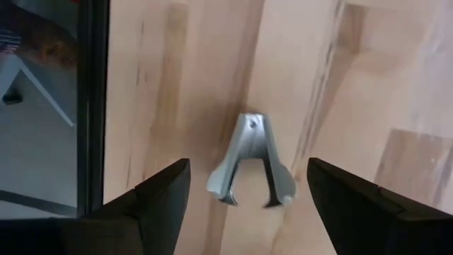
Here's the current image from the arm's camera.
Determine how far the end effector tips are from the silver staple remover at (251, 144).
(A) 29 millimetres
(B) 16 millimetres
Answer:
(A) 29 millimetres
